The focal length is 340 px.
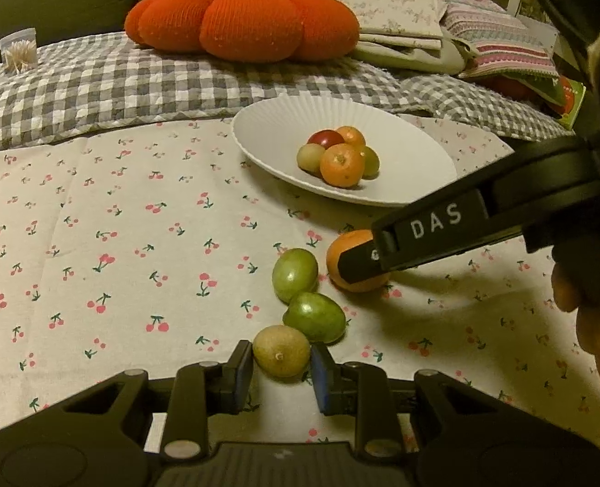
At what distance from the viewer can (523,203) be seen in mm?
77

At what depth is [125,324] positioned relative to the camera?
174 mm

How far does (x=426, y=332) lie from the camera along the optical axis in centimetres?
19.9

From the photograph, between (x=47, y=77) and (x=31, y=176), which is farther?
(x=47, y=77)

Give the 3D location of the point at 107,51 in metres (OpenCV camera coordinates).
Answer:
(-0.295, -0.312, 0.412)

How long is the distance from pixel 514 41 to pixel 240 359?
2.781 ft

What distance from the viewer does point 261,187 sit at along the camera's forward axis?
0.286 meters

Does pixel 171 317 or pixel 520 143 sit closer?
pixel 171 317

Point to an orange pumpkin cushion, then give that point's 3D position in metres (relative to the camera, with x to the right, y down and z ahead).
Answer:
(241,21), at (-0.064, -0.264, 0.336)

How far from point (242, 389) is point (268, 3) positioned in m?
0.430

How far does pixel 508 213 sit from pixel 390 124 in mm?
310

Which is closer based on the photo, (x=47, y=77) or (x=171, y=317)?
(x=171, y=317)

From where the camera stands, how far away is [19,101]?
0.937ft

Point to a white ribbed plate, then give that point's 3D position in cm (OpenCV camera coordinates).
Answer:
(269, 135), at (-2.8, -10.3, 31.3)

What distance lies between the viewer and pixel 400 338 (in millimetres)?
194

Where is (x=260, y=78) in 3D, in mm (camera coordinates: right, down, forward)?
(-48, -212, 399)

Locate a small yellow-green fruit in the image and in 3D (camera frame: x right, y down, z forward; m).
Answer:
(281,357), at (-0.008, 0.049, 0.140)

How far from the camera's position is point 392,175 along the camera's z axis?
31.6cm

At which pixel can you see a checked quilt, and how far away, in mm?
(104, 85), 327 mm

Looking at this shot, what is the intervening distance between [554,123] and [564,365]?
2.484ft

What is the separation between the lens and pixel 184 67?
1.210 ft
